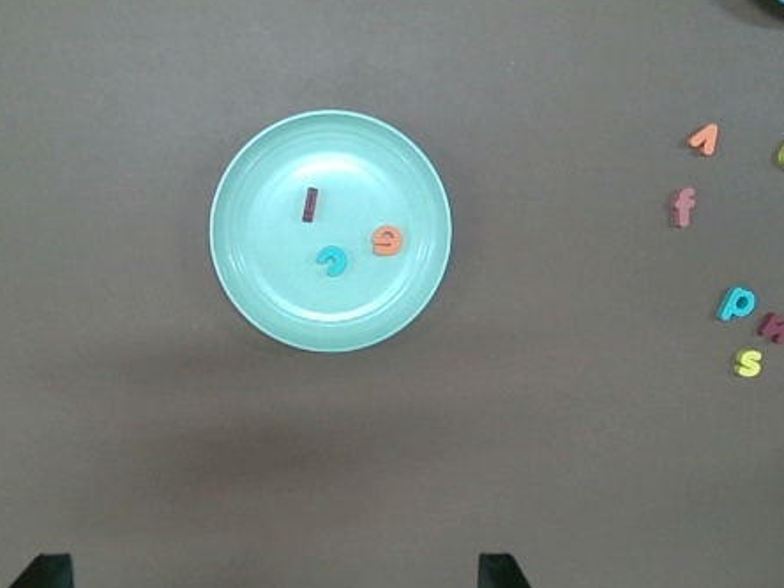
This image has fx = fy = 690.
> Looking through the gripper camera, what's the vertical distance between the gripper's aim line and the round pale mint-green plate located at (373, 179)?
Up: 13.5 centimetres
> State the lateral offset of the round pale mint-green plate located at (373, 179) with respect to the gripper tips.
Right: 5.3 centimetres
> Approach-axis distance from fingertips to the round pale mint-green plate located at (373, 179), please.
About 42.1 centimetres
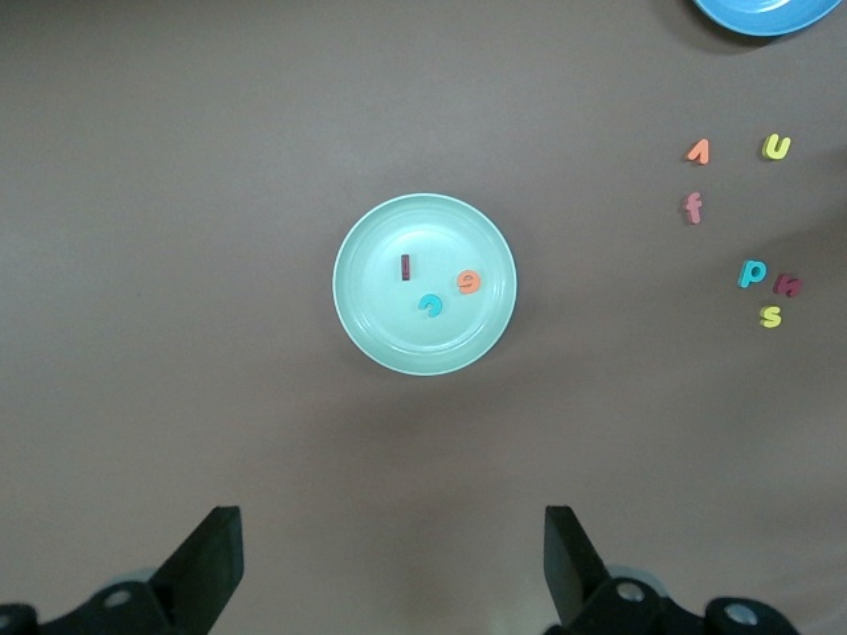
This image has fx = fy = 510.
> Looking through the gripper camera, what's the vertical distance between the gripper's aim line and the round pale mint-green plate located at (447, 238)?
Up: 11.9 centimetres
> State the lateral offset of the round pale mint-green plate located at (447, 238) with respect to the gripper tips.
Right: 3.2 centimetres
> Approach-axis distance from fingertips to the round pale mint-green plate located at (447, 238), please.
About 40.9 centimetres
